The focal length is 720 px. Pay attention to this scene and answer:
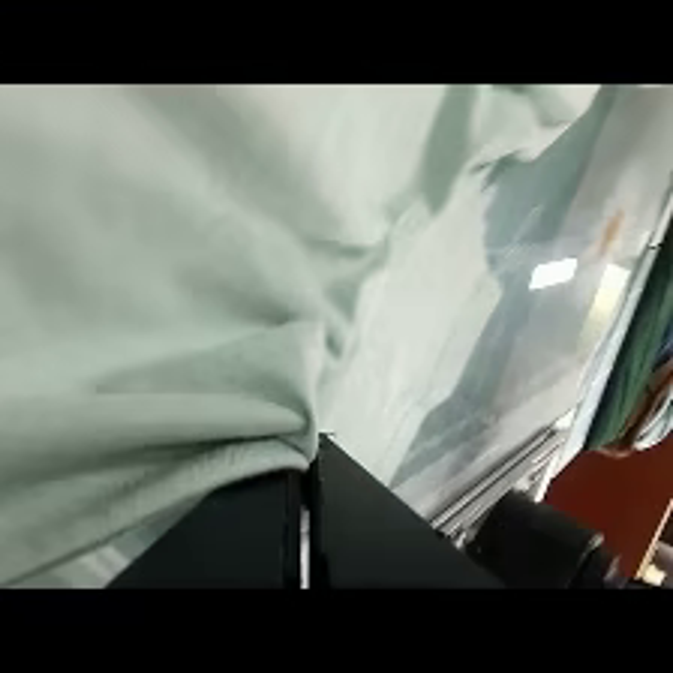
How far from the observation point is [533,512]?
20.45 inches

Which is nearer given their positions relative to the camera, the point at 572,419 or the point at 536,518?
the point at 536,518

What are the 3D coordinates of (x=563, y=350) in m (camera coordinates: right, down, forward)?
(0.195, 0.001, 0.563)

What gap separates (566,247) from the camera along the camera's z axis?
451 millimetres

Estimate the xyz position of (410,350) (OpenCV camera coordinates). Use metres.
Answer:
(0.042, 0.001, 0.314)

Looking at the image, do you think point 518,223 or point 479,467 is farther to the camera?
point 479,467

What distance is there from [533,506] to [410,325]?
285 mm

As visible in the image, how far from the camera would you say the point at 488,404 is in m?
0.453

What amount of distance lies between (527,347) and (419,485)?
0.128 meters

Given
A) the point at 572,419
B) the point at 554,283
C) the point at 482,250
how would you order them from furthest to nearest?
the point at 572,419, the point at 554,283, the point at 482,250

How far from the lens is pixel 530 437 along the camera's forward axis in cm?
59.5

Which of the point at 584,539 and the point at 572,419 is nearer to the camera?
the point at 584,539

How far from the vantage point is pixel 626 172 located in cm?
49.4

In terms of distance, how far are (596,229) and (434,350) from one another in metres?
0.224

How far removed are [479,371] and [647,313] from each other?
1.495 ft

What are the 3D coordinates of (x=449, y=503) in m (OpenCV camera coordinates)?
(0.089, 0.102, 0.476)

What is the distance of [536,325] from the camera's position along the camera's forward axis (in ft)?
1.543

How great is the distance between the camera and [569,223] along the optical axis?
0.434 m

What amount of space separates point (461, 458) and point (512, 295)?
0.370ft

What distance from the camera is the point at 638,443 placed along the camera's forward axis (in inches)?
37.33

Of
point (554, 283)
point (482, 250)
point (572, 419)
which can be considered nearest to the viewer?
point (482, 250)

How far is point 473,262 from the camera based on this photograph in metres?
0.330

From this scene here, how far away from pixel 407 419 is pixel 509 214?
0.359 ft
